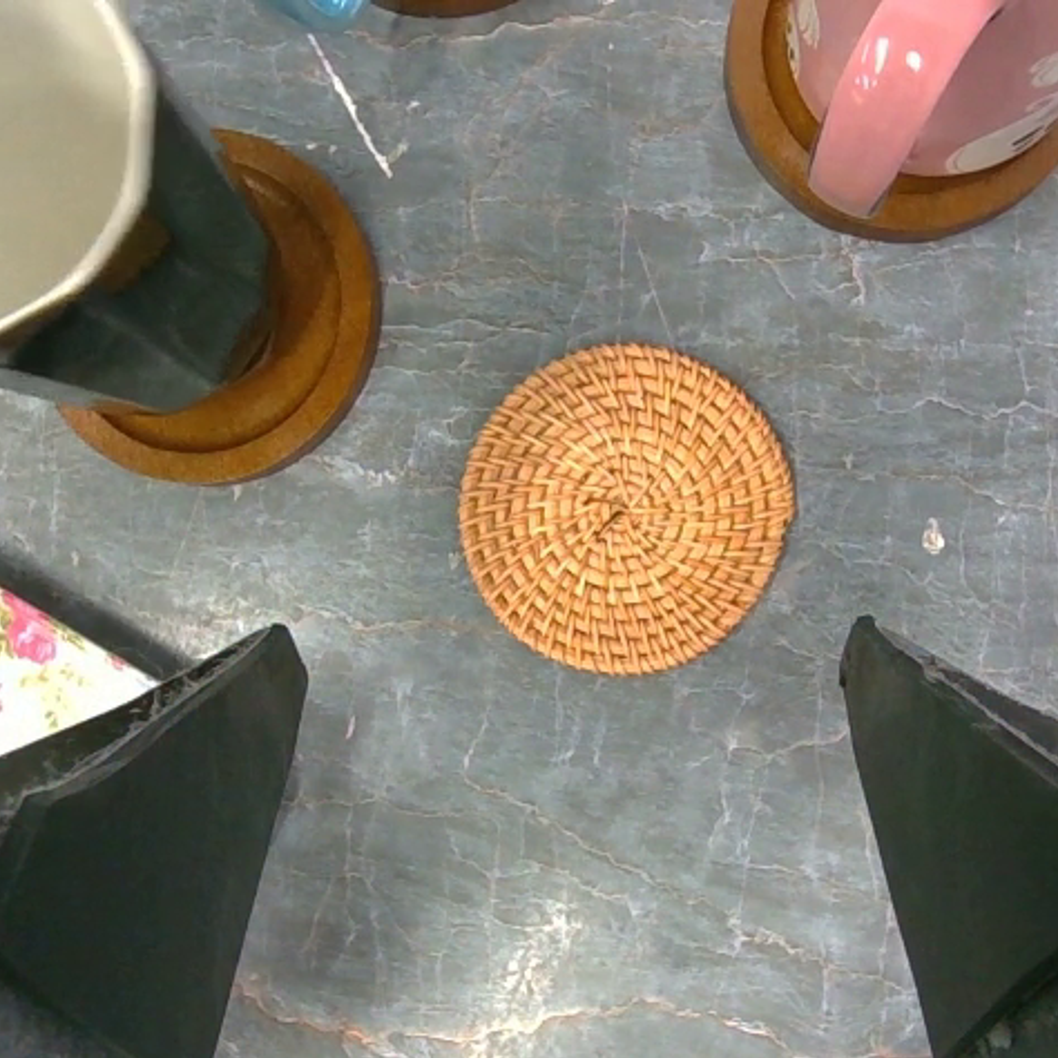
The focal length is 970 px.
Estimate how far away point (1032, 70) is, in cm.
21.0
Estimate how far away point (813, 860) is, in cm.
28.8
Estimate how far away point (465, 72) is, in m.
0.302
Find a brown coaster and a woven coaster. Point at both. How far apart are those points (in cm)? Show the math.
Brown coaster: at (936, 206), depth ≈ 27.9 cm
Woven coaster: at (628, 489), depth ≈ 28.8 cm
Gap across the image ≈ 12.1 cm
Depth gap = 28.8 - 27.9 = 0.9 cm
Total distance = √(gap across the image² + depth gap²) = √(12.1² + 0.9²) = 12.1 cm
